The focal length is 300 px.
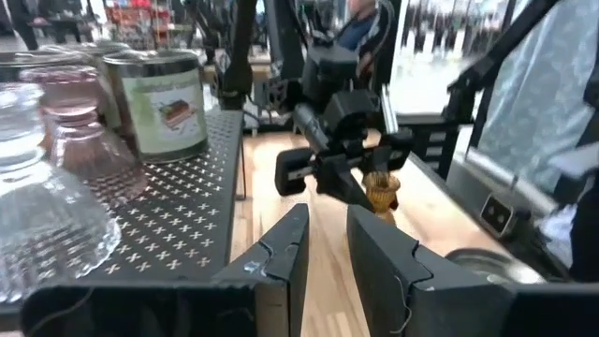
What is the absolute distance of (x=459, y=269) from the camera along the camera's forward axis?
0.064 m

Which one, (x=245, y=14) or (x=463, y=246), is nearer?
(x=463, y=246)

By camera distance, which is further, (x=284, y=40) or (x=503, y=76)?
(x=503, y=76)

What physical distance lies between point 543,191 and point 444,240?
5.178 feet

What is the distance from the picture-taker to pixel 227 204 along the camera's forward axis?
22.4 centimetres

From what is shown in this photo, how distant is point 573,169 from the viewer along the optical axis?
0.762m

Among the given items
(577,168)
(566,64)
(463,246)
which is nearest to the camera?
(463,246)

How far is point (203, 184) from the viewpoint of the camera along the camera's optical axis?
25.0 cm

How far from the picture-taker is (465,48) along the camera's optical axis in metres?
3.808

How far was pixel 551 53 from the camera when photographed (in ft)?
5.168

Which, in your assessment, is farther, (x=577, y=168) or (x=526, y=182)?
(x=526, y=182)

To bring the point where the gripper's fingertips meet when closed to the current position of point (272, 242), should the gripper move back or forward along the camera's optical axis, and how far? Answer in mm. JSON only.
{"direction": "back", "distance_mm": 34}

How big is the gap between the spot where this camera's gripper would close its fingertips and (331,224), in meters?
0.325

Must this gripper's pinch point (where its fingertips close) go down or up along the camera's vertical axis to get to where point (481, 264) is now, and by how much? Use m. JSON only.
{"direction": "down", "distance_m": 0.055}

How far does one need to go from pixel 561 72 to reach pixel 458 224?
5.444 feet

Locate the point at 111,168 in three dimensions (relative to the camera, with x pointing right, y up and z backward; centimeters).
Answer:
(-13.9, 0.3, -21.9)

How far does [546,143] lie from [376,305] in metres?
1.965

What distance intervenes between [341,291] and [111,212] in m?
0.231

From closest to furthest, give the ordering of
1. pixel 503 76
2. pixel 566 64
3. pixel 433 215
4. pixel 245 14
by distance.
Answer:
pixel 433 215 → pixel 245 14 → pixel 566 64 → pixel 503 76

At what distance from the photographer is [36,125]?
0.150m

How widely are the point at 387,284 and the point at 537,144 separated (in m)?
1.987

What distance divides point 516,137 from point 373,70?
148.0 cm

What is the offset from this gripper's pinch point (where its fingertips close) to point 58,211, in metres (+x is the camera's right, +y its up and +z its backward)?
(-0.140, -0.001, -0.050)

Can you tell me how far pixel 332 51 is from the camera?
1.288 feet

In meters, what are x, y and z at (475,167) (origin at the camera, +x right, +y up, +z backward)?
(1.088, 0.034, -1.885)

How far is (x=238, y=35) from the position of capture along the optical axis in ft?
1.935

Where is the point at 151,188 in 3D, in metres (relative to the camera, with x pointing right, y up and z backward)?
(-0.122, -0.013, -0.244)
